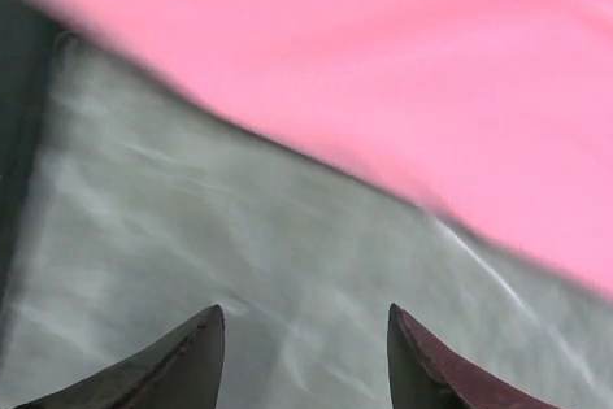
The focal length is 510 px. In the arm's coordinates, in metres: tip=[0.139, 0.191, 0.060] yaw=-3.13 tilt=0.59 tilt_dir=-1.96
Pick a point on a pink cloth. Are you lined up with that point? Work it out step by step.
Pink cloth: at (533, 92)
Where the gripper would land: (273, 258)
Error right in the picture ≈ 0.106 m
Error up in the picture ≈ 0.061 m
Picture right, in the arm's axes = (cos(yaw), sin(yaw)) = (cos(-3.13), sin(-3.13)) = (-1.000, -0.012)
Picture up, in the arm's axes = (-sin(yaw), cos(yaw)) = (0.012, -1.000)
Move = error right × picture right + error up × picture up = 0.106 × (-1.000, -0.012) + 0.061 × (0.012, -1.000) = (-0.105, -0.062) m
New position = tip + move = (0.139, 0.191) + (-0.105, -0.062) = (0.034, 0.129) m
Length of the move = √((-0.105)² + (-0.062)²) = 0.122 m
Lined up (within 0.02 m)? 0.122 ≥ 0.02, so no
